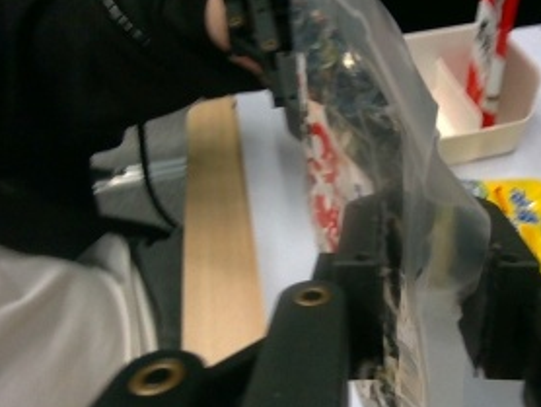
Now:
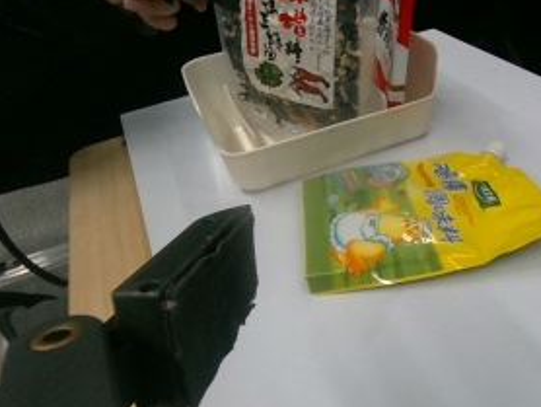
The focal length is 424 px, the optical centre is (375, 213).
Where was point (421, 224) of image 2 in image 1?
hidden
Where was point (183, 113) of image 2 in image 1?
hidden
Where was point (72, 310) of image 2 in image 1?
[188, 259]
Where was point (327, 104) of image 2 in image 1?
hidden
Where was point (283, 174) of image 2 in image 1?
hidden
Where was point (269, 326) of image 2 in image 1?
hidden
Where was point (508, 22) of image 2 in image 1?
out of view
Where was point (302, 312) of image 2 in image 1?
hidden
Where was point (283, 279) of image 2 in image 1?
hidden
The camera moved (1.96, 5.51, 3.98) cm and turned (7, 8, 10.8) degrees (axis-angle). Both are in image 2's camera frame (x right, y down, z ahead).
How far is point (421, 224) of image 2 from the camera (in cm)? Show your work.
Match in image 1: hidden, so can't triangulate
Depth by eye: about 33.0 cm
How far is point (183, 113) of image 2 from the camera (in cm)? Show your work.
Match in image 1: hidden, so can't triangulate
Depth by eye: about 54.2 cm
